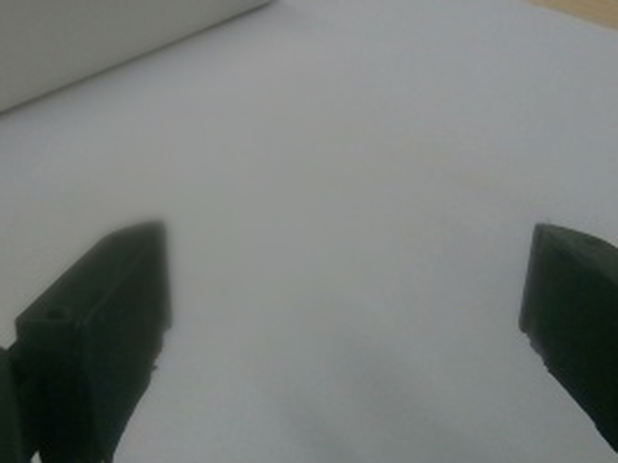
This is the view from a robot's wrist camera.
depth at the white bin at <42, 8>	31.0cm
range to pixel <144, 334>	8.4cm
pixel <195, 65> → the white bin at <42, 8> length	10.1cm
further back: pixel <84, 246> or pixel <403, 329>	pixel <84, 246>
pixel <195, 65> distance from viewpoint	35.6cm
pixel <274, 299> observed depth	22.1cm
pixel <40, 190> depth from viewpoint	28.1cm
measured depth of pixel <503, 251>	22.9cm
